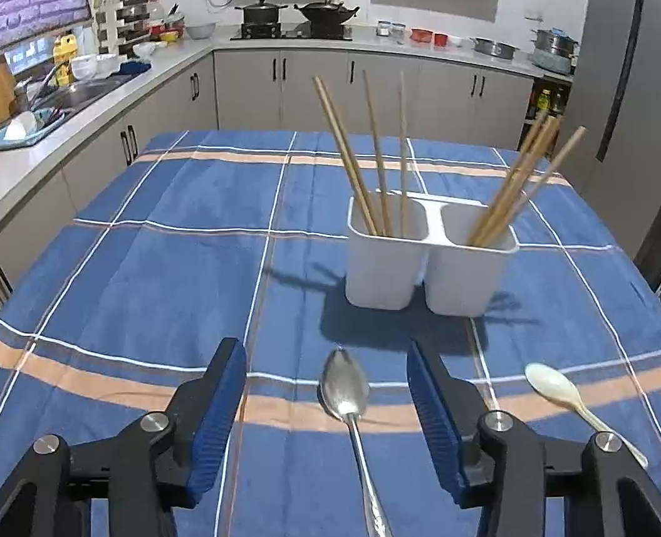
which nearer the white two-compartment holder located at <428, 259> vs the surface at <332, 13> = The white two-compartment holder located at <428, 259>.
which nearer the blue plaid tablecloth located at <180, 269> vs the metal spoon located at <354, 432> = The metal spoon.
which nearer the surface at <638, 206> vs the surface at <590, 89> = The surface at <638, 206>.
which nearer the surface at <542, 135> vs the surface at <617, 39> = The surface at <542, 135>.
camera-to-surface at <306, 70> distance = 197 cm.
